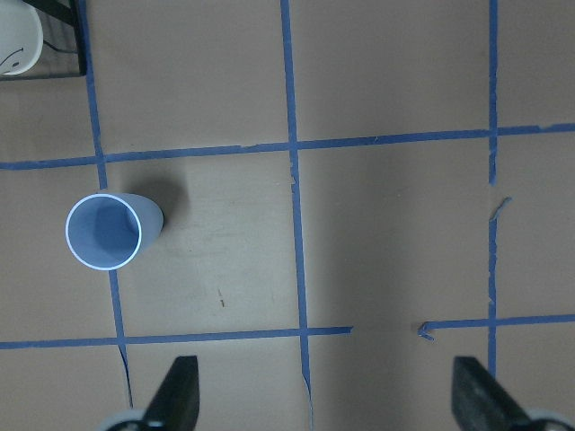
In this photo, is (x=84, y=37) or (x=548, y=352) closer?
(x=84, y=37)

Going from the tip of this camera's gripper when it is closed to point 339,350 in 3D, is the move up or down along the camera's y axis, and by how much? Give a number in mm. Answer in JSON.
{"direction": "down", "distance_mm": 116}

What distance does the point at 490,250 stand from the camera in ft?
1.697

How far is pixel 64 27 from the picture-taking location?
1.604ft

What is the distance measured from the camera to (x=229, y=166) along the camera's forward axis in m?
0.513

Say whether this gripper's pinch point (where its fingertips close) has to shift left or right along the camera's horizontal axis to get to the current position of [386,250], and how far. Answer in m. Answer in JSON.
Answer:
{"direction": "right", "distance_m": 0.109}

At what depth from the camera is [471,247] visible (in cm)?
51.7

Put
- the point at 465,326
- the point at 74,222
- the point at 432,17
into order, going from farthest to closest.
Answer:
the point at 465,326
the point at 432,17
the point at 74,222

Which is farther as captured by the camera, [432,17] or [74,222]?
[432,17]

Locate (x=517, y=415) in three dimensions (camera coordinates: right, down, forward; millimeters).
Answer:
(61, 53, 110)

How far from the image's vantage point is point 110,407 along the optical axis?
559 millimetres

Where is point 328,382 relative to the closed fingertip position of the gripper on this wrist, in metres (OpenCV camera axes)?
(0.038, 0.160, 0.386)

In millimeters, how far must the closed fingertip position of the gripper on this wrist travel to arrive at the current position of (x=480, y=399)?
57

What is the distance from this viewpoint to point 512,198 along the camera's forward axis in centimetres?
50.8

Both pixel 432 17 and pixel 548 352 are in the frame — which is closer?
pixel 432 17

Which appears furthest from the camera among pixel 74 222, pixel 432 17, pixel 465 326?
pixel 465 326

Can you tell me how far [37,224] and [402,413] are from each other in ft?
1.748

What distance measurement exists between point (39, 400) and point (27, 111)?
383 millimetres

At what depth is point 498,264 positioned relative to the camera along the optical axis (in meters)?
0.519

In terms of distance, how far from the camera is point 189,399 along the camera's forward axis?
13.2cm

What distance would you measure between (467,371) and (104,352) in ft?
1.738

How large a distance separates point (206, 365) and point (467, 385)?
470 millimetres

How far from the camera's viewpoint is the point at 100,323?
54.5cm

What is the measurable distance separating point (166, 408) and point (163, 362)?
0.478 meters

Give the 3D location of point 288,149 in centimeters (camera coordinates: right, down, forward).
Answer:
(-0.1, -8.3, 50.8)

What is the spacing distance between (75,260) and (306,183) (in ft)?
1.025

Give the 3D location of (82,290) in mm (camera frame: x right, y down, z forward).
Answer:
(-269, 95, 540)
